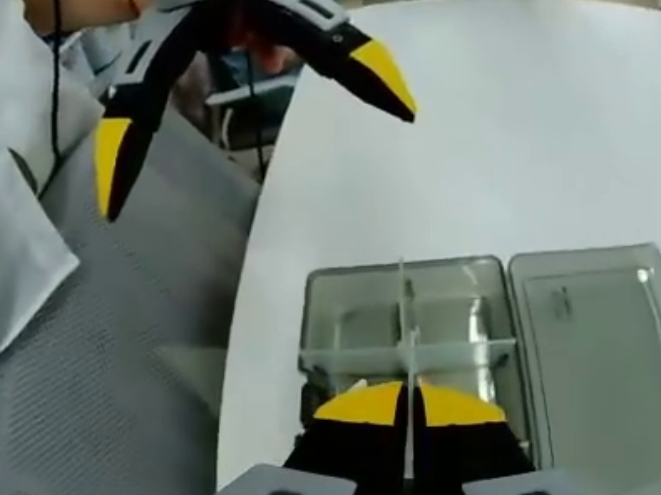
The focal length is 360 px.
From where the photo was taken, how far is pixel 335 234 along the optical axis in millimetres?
285

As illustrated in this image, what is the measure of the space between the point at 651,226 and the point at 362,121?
0.991 ft

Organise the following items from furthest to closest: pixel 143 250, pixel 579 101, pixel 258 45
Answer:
pixel 579 101 > pixel 143 250 > pixel 258 45

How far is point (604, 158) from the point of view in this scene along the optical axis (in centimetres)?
24.7

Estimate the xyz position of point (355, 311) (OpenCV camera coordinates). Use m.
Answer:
(0.016, 0.044, 0.242)

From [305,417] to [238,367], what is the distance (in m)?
0.088

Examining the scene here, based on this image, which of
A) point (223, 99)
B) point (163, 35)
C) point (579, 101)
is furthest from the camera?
point (223, 99)

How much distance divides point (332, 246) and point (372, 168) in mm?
88

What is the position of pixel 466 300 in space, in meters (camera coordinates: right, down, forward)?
(0.088, 0.036, 0.219)

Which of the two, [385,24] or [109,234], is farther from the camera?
[385,24]

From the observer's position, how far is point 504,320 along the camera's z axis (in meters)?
0.179

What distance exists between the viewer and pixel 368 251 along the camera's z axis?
26.6 cm

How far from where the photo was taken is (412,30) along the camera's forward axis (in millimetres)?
471

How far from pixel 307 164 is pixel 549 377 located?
0.917 feet

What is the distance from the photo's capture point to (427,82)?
37.4cm

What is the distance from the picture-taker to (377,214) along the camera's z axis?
28.3cm

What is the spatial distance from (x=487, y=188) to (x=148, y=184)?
28.1 centimetres

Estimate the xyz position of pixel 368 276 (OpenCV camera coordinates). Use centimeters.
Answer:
(2.2, 1.7, 20.8)

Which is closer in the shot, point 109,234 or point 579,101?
point 109,234

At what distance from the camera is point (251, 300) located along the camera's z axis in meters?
0.272

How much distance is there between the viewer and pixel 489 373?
188 mm

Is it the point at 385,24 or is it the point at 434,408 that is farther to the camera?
the point at 385,24

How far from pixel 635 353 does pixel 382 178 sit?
243 millimetres
